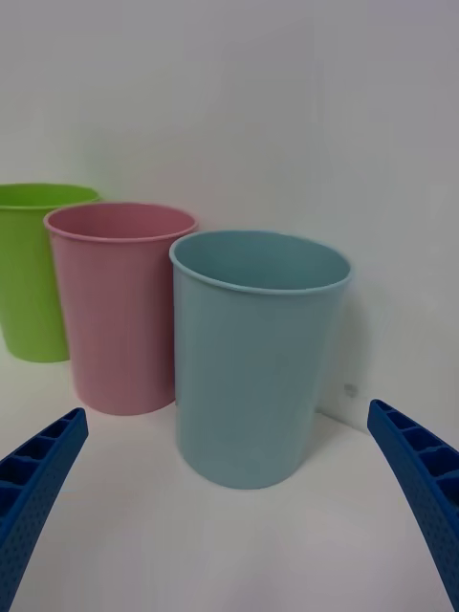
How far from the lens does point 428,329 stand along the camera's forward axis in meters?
0.38

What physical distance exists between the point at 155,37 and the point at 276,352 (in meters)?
0.39

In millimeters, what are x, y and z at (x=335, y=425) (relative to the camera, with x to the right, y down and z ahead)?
(137, 146, 470)

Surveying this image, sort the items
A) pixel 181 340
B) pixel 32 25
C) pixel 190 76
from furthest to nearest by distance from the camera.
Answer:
pixel 32 25, pixel 190 76, pixel 181 340

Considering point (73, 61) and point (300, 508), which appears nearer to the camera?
point (300, 508)

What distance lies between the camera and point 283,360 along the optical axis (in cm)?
30.7

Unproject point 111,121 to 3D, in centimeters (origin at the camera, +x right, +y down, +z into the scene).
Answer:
(-15.3, -25.1, 50.0)

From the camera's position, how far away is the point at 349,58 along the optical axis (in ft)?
1.10

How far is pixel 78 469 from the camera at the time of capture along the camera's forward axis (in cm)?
38.7

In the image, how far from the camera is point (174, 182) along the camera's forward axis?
1.572 feet

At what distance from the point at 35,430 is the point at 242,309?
1.005 feet

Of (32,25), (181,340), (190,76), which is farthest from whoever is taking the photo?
(32,25)

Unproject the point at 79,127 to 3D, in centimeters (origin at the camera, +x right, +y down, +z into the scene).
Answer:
(-20.8, -25.9, 53.3)

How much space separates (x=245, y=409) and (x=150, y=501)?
13.5 centimetres

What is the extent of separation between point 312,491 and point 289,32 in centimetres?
45.1

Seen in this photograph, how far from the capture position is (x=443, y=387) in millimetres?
393

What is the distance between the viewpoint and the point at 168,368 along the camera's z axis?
456 mm

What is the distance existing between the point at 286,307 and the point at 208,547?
8.75 inches

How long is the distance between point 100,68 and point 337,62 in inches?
12.10

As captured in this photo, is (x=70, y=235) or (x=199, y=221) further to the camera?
(x=199, y=221)

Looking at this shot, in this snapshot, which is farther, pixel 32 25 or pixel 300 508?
pixel 32 25

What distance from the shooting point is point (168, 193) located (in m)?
0.49

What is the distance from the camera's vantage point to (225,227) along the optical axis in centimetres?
46.2
